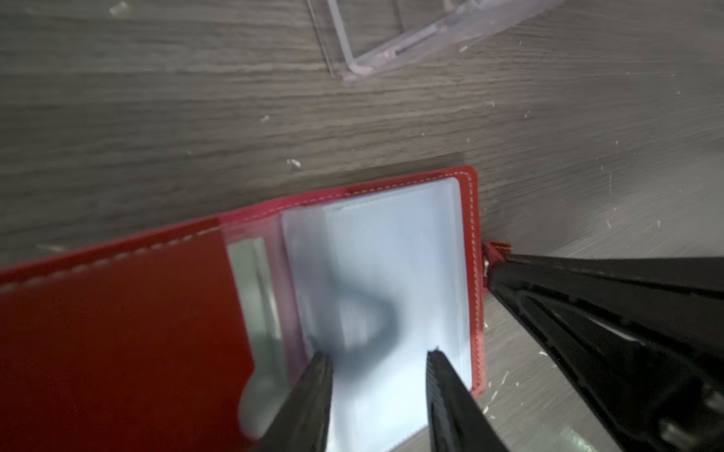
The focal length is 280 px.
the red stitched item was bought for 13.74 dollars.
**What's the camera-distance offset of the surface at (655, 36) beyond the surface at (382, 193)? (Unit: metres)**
0.081 meters.

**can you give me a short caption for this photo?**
a red stitched holder with a white panel lies on a grey wood-grain surface between black gripper parts.

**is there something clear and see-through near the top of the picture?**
yes, there is

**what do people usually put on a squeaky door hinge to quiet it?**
a bit of oil or lubricant

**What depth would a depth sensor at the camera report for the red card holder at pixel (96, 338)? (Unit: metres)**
0.075 meters.

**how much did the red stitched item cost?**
13.74 dollars

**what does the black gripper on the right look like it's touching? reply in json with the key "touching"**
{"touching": "the right edge of the red stitched holder"}

